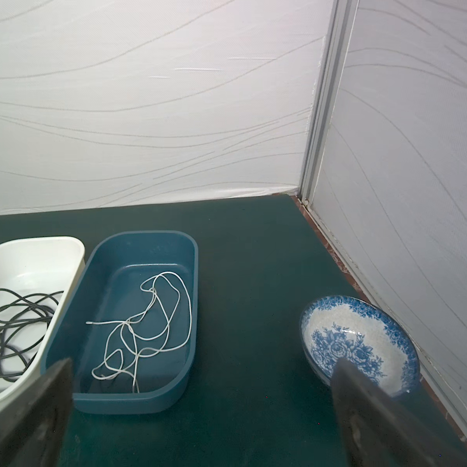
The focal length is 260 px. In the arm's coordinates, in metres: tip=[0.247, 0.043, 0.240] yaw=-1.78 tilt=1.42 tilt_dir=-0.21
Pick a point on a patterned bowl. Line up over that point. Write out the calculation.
Patterned bowl: pixel (346, 328)
Where the gripper would land: below the image
Gap right in the image: about 0.181 m
Gap up in the image: about 0.154 m
Image right, in the arm's axes = (cos(yaw), sin(yaw)) = (cos(-1.78), sin(-1.78)) = (-0.208, -0.978)
Image up, in the arm's axes = (-sin(yaw), cos(yaw)) = (0.978, -0.208)
Move = gap right * image right + gap up * image up = 0.181 * (-0.208, -0.978) + 0.154 * (0.978, -0.208) = (0.113, -0.209) m
Goal = tip + move = (0.247, 0.043) + (0.113, -0.209) = (0.360, -0.166) m
Length of the move = sqrt(0.113^2 + (-0.209)^2) = 0.238 m
Already lined up (within 0.02 m)? 0.238 >= 0.02, so no
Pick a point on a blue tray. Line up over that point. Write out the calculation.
Blue tray: pixel (130, 257)
Where the gripper would land: below the image
Gap right in the image: about -0.125 m
Gap up in the image: about 0.294 m
Image right, in the arm's axes = (cos(yaw), sin(yaw)) = (cos(-1.78), sin(-1.78)) = (-0.208, -0.978)
Image up, in the arm's axes = (-sin(yaw), cos(yaw)) = (0.978, -0.208)
Move = gap right * image right + gap up * image up = -0.125 * (-0.208, -0.978) + 0.294 * (0.978, -0.208) = (0.314, 0.061) m
Goal = tip + move = (0.247, 0.043) + (0.314, 0.061) = (0.561, 0.104) m
Length of the move = sqrt(0.314^2 + 0.061^2) = 0.320 m
Already lined up (within 0.02 m)? 0.320 >= 0.02, so no
